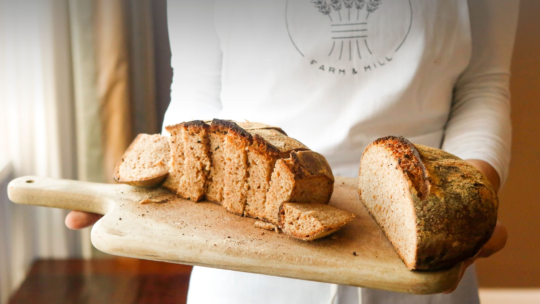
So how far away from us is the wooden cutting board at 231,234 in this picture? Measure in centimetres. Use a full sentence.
The wooden cutting board at 231,234 is at a depth of 52.9cm.
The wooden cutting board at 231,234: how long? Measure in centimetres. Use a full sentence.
The maximum extent of the wooden cutting board at 231,234 is roughly 48.0cm.
